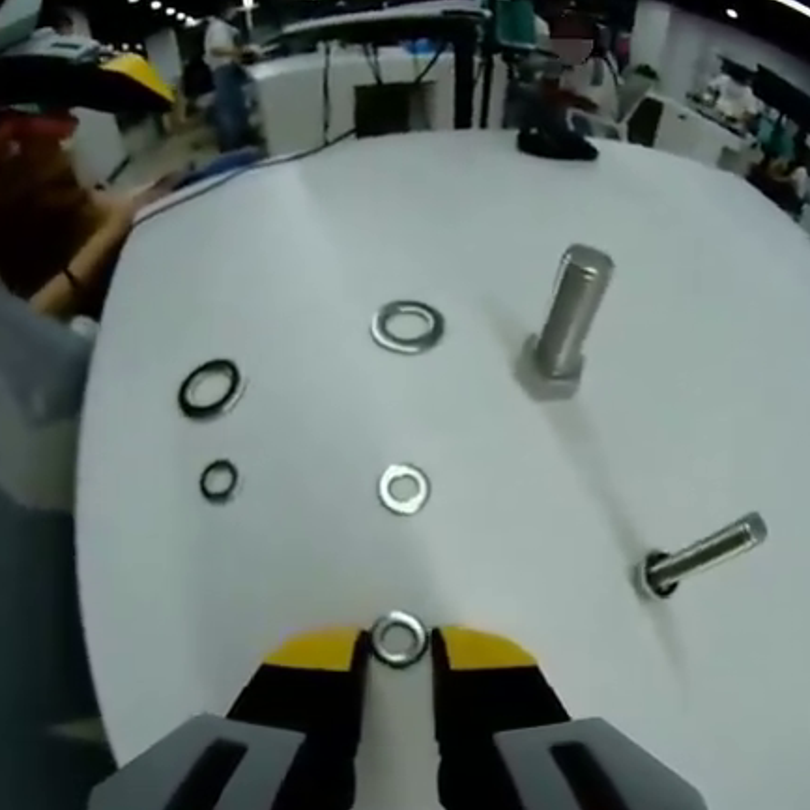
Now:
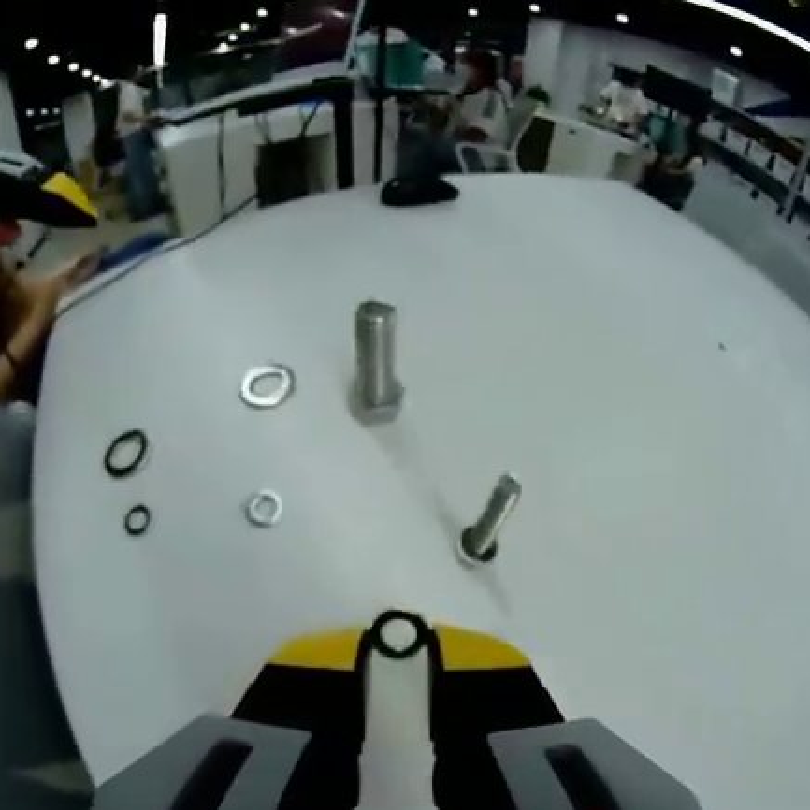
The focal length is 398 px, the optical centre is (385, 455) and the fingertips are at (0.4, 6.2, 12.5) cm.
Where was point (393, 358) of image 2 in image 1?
[592, 320]
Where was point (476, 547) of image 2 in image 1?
[659, 579]
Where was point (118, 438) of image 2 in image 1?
[200, 367]
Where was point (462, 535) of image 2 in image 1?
[647, 560]
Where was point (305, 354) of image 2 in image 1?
[455, 297]
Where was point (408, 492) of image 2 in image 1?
[585, 492]
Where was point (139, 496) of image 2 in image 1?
[225, 445]
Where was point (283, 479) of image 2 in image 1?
[430, 451]
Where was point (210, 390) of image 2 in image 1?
[329, 321]
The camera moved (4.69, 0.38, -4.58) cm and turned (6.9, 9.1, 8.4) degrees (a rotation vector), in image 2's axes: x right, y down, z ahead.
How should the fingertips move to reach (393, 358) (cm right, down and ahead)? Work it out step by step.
In image 1: (592, 320)
Lens distortion: too large to triangulate
Depth: about 20.1 cm
Right of the camera = (x - centre x) * depth / focal length = (393 - 385) * 20.1 / 398 = 0.4 cm
Down from the camera = (y - centre y) * depth / focal length = (358 - 455) * 20.1 / 398 = -4.9 cm
From the fingertips = (right, down, depth) - fingertips = (0.4, -4.9, 20.1) - (0.4, 6.2, 12.5) = (0.0, -11.1, 7.6) cm
Between the fingers? no
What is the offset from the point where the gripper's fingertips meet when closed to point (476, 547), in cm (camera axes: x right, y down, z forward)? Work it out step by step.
In image 1: (659, 579)
Lens distortion: too large to triangulate
Depth: about 17.0 cm
Right of the camera: about 4.0 cm
Down from the camera: about 4.1 cm
From the fingertips = (right, down, depth) - fingertips = (4.0, 4.1, 17.0) - (0.4, 6.2, 12.5) = (3.6, -2.1, 4.5) cm
Between the fingers? no
